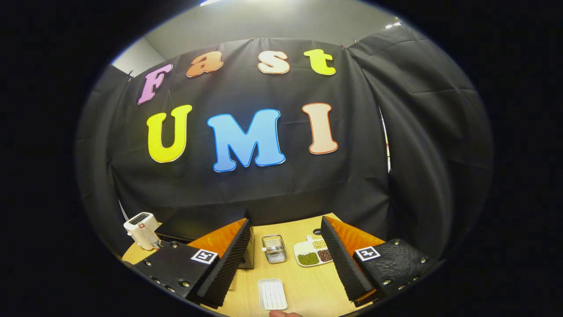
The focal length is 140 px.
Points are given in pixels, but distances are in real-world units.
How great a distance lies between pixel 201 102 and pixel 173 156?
1.085 ft

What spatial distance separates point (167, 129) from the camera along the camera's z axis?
0.515 metres

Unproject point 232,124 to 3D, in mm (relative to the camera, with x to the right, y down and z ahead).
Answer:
(-228, -190, 593)

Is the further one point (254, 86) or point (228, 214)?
point (254, 86)

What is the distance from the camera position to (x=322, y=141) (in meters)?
0.667

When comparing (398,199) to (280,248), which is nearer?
(280,248)

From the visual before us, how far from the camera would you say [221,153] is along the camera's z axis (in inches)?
23.49

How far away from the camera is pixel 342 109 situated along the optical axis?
66.9 cm

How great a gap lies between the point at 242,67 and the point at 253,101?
0.851ft

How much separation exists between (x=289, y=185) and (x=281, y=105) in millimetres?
433

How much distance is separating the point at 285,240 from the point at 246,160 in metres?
0.437

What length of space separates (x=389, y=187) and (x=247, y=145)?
2.745 ft

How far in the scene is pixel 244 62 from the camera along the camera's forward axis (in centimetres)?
56.5

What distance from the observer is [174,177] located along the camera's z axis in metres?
0.548

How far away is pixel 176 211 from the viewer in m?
0.560

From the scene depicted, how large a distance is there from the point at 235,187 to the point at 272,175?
185mm

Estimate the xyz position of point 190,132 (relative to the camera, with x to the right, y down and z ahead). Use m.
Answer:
(-0.439, -0.158, 0.552)

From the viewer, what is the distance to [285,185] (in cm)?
65.9

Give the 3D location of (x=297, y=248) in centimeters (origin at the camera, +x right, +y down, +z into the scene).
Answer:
(5.7, 37.3, 43.8)

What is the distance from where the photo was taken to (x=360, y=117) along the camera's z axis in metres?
0.661

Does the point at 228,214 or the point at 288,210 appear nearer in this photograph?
the point at 228,214
